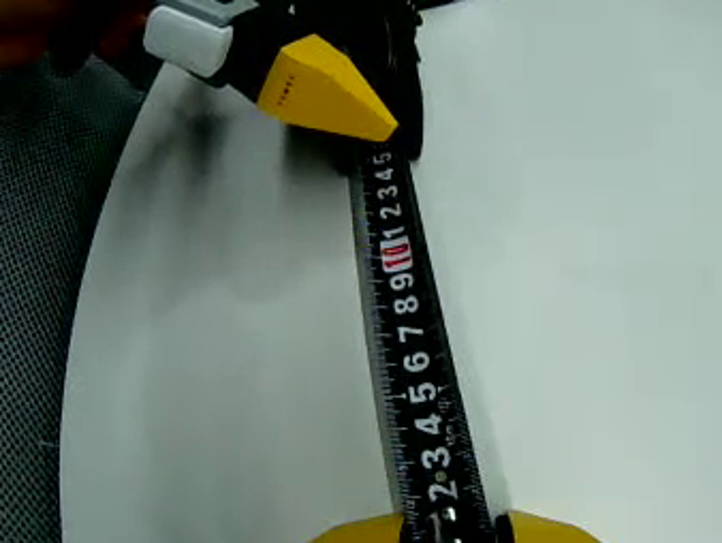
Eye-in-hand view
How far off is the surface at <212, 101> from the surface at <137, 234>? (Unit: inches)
~3.8 in
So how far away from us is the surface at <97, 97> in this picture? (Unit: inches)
Its depth is about 11.1 in.
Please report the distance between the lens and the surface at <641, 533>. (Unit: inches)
Close to 4.0 in.
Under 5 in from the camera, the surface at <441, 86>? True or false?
False.
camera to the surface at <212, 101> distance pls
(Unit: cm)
25.9 cm.
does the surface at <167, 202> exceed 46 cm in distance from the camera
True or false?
False.
